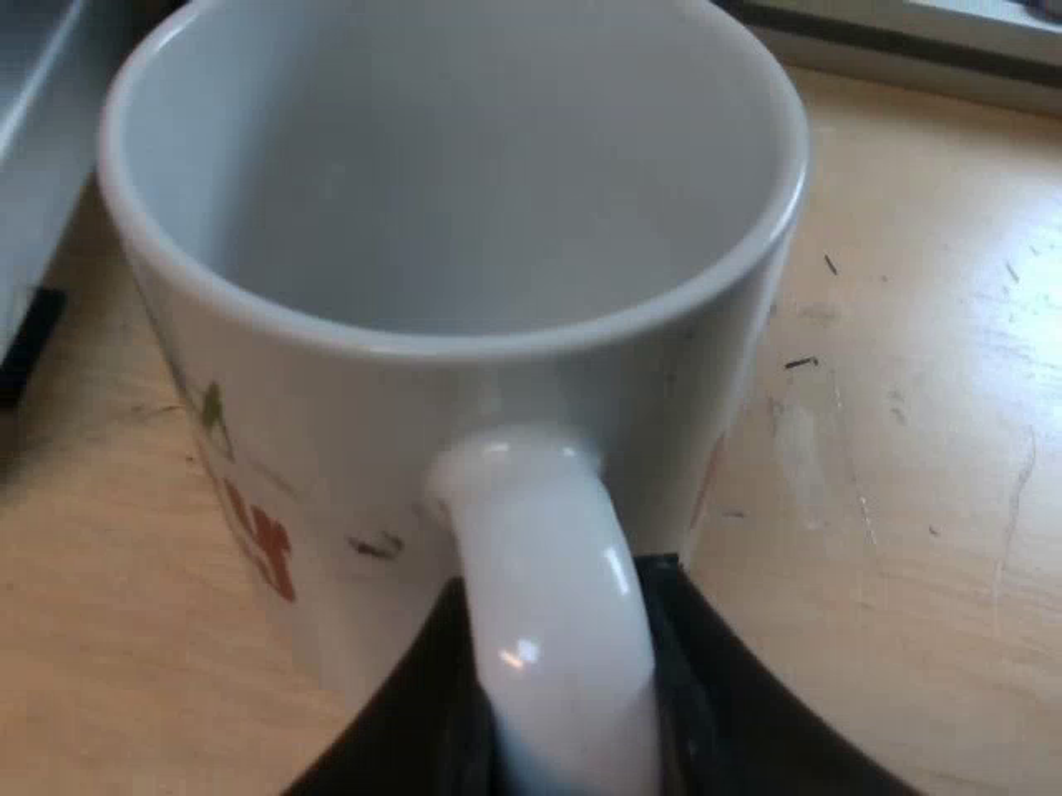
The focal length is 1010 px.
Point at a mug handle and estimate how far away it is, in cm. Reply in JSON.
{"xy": [556, 664], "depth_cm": 8.7}
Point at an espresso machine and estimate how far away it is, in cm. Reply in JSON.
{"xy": [34, 183], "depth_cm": 24.1}
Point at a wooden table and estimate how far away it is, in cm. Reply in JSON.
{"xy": [896, 415], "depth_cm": 27.3}
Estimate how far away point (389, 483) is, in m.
0.117
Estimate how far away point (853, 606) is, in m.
0.243
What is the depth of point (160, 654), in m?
0.218
